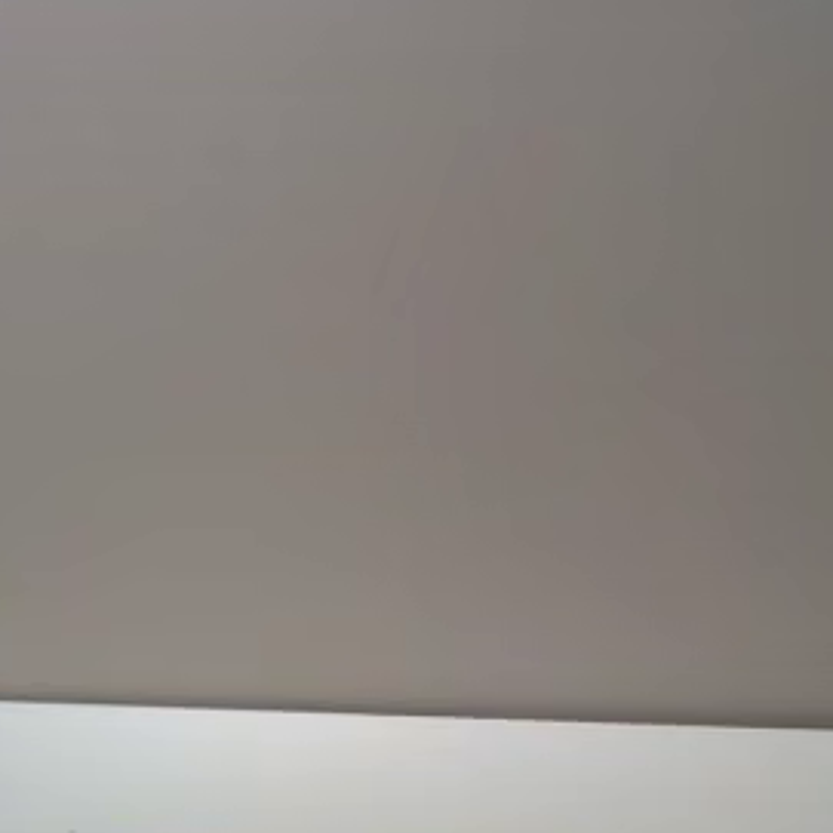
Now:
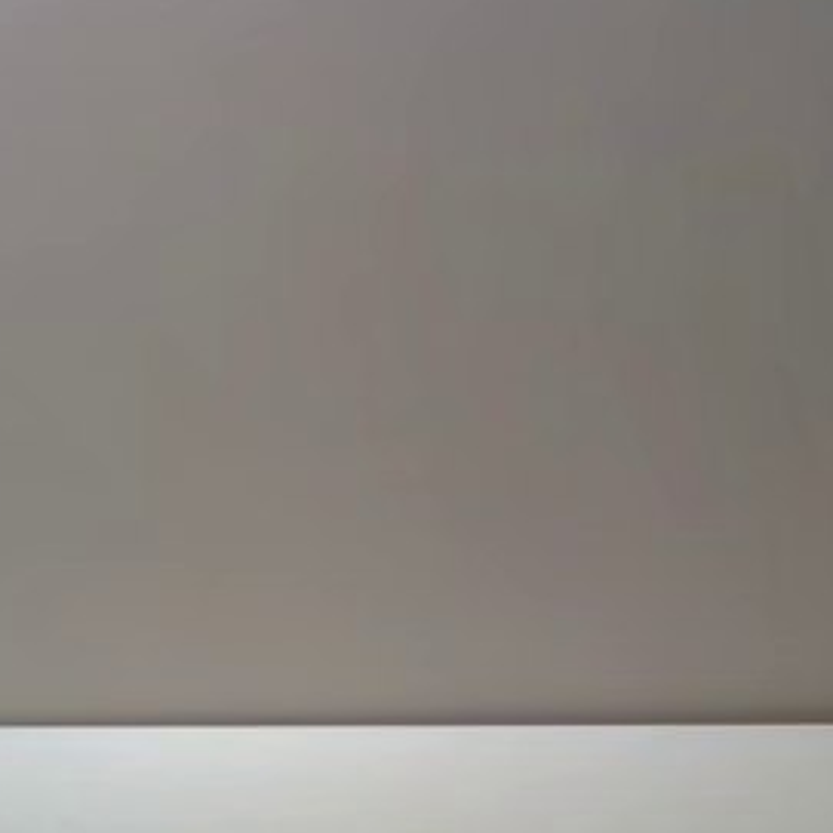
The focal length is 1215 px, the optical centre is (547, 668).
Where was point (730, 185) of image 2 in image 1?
[827, 172]
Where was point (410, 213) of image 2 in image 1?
[492, 196]
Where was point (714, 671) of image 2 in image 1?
[790, 675]
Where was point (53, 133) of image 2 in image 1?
[133, 109]
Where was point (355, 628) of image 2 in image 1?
[420, 619]
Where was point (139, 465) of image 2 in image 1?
[208, 448]
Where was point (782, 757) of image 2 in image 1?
out of view
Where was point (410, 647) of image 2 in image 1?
[476, 640]
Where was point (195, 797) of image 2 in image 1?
[255, 786]
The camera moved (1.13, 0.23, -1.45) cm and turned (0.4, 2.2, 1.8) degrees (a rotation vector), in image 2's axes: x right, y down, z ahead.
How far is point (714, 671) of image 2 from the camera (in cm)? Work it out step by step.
Same point in image 1: (790, 675)
Lens distortion: small
Corrected for the turn = (790, 675) rotated by (-0.4, -2.2, -1.8) degrees = (742, 677)
Parallax in x = 742 - 714 = 28 px
Pixels from centre = 742 - 547 = 195 px
Depth = (focal length × move right - pixels from centre × move ahead) / parallax = (1215 × 1.13 - 195 × (-1.45)) / 28 = (1372.95 - (-282.75)) / 28 = 1655.7 / 28 = 59.1 cm
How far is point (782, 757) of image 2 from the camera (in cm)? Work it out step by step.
Same point in image 1: out of view, so can't triangulate
Depth by eye ≈ 55.8 cm
